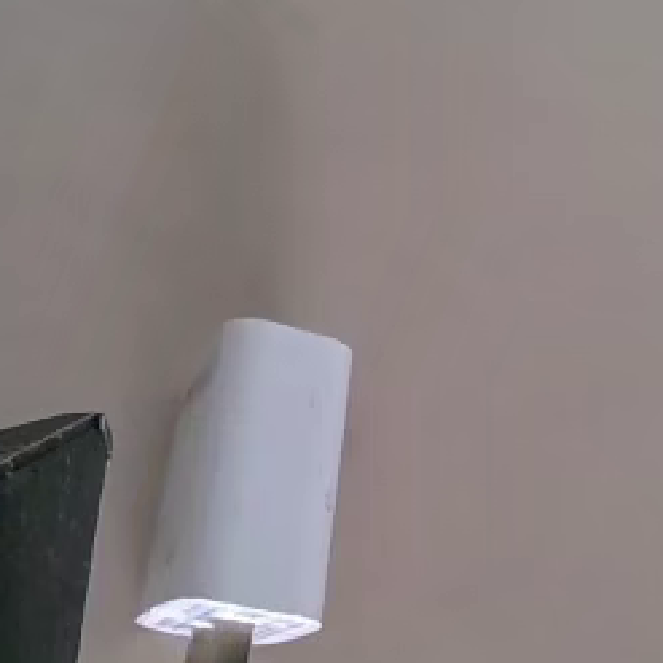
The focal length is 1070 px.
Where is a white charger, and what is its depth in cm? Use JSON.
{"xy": [240, 556], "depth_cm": 14.6}
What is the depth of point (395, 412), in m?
0.187
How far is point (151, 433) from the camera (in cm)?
17.1
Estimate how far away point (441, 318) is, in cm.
19.9
